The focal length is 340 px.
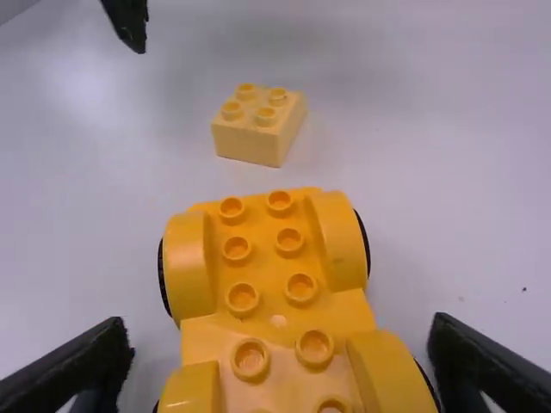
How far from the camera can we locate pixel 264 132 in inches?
5.68

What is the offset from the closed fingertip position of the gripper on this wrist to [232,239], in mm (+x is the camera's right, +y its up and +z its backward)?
(-14, 26, -10)

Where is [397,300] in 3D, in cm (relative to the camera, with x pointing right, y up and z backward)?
(4.1, -3.0, -11.3)

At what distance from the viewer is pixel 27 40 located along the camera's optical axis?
26.8cm

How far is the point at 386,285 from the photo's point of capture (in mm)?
117

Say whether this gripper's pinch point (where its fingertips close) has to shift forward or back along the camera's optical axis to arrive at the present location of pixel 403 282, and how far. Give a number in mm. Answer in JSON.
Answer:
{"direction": "forward", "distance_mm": 23}

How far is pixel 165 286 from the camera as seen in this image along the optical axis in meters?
0.092

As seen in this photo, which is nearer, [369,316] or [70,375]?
[70,375]

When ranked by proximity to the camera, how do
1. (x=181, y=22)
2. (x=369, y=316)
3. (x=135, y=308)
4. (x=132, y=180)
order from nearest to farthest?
(x=369, y=316) → (x=135, y=308) → (x=132, y=180) → (x=181, y=22)

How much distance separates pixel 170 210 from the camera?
0.471ft

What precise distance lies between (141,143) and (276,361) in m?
0.136

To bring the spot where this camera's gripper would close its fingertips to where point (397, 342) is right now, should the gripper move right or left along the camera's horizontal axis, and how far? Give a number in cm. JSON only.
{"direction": "right", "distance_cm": 2.8}

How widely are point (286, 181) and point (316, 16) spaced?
0.192 meters

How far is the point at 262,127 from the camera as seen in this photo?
0.479 feet

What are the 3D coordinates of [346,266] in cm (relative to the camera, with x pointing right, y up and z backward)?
(2.0, -1.6, -9.4)

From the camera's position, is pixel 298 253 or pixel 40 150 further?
pixel 40 150

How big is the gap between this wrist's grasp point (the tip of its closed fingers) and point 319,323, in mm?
13

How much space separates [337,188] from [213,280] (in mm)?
76

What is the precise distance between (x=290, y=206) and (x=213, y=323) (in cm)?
4.4

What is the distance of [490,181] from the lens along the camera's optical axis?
14.7 cm

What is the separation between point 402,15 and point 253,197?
0.789ft

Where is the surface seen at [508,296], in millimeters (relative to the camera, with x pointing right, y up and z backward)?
(78, -29, -112)

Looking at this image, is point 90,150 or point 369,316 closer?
point 369,316

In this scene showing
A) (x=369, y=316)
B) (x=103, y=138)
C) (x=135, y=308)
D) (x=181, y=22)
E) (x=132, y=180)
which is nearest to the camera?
(x=369, y=316)

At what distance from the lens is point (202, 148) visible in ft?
0.557

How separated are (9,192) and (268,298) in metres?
0.140

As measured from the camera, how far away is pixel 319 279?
0.097m
